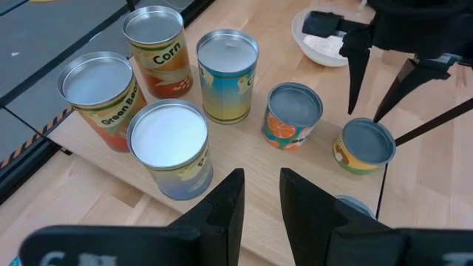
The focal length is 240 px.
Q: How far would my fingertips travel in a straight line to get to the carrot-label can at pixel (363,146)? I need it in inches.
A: 9.1 inches
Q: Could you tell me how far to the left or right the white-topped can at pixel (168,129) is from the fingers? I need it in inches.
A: Left: 2.8 inches
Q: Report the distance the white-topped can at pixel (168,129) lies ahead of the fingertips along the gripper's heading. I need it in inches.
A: 3.9 inches
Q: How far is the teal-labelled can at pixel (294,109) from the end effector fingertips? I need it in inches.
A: 7.5 inches
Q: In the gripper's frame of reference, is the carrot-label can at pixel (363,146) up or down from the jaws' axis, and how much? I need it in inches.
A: Down: 2.2 inches
